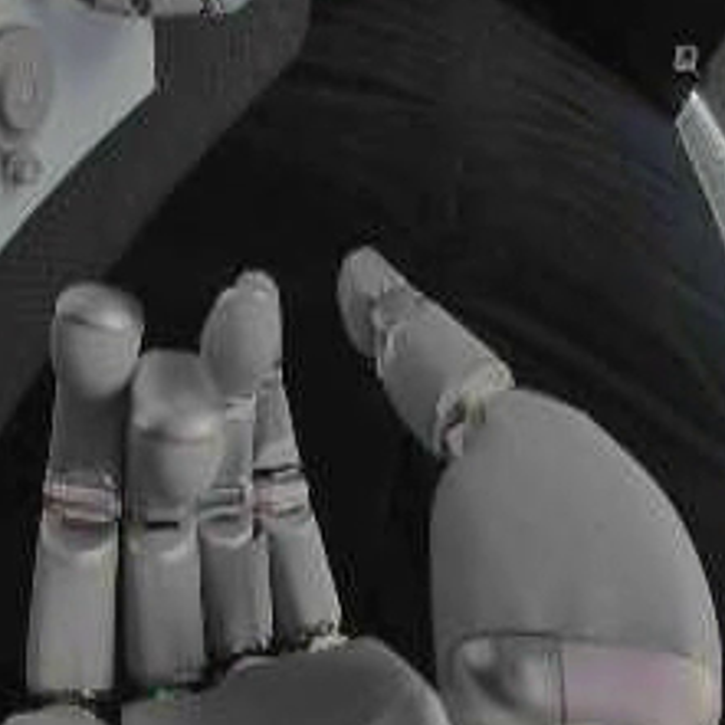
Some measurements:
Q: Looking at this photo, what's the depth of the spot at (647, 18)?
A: That's 2.047 metres.
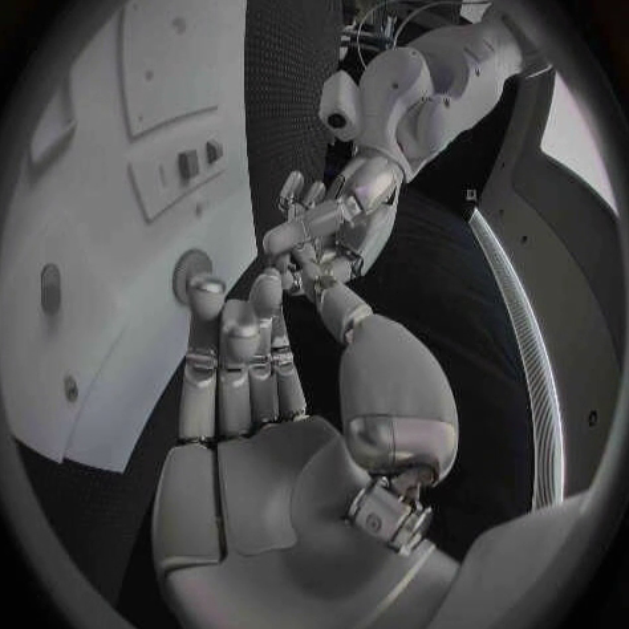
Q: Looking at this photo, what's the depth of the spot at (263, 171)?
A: That's 0.271 metres.
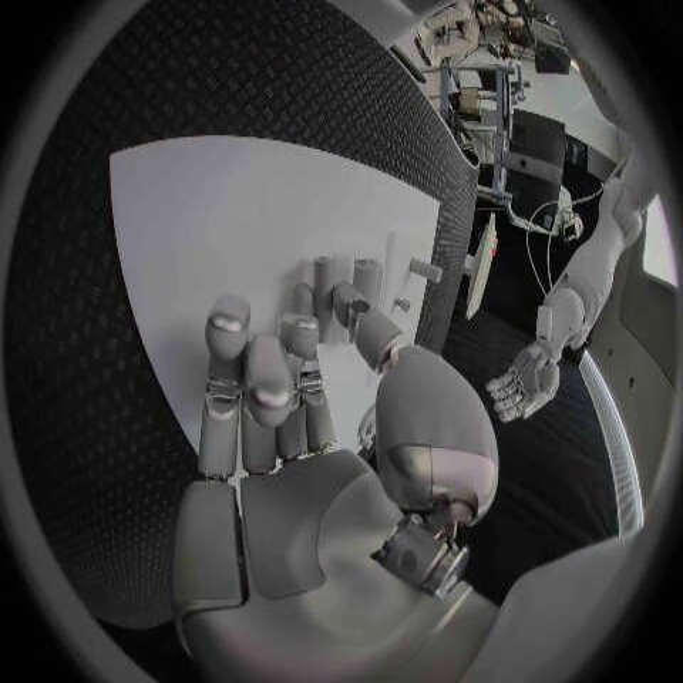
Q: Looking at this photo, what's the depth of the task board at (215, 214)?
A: That's 0.083 metres.
